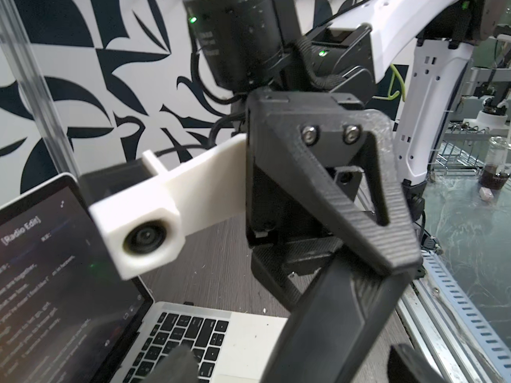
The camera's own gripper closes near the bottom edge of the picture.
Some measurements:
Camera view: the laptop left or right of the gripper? Should be left.
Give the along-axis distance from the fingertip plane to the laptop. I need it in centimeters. It's 11.0 cm.
